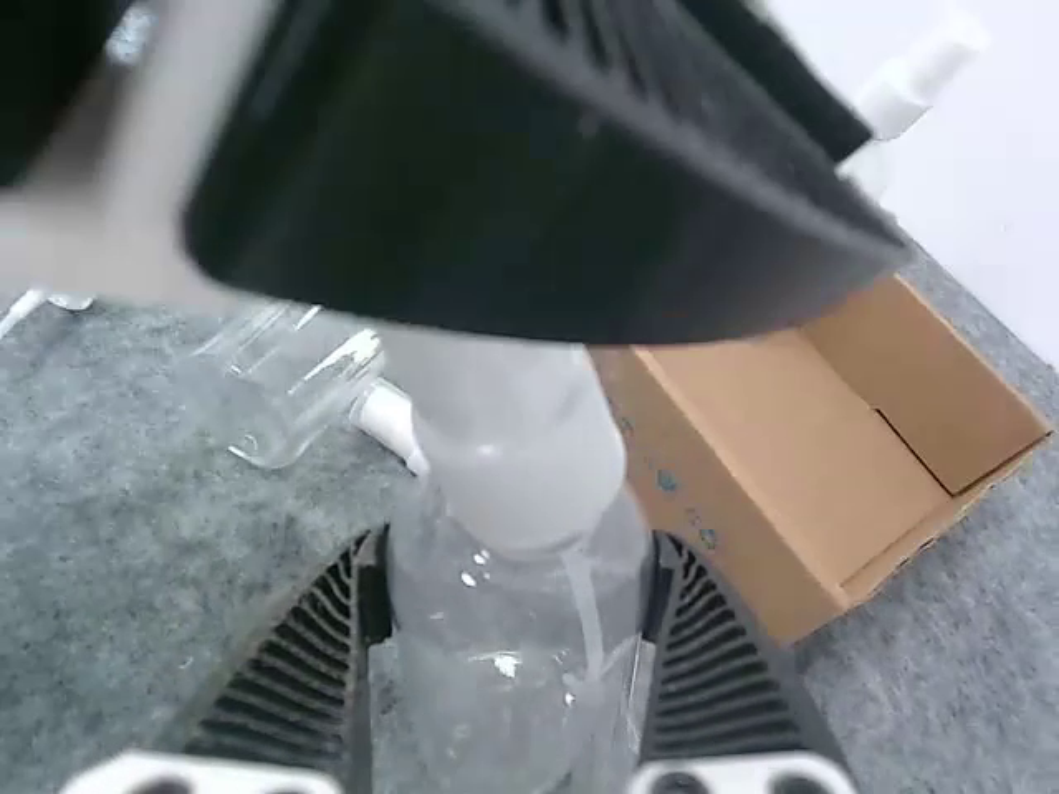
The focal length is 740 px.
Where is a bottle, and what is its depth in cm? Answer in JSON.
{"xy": [517, 563], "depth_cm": 10.4}
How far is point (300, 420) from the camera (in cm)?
24.9
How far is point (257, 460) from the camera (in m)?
0.235
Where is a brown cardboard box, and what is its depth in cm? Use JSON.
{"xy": [811, 454], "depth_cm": 32.0}
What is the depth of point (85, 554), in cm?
20.3
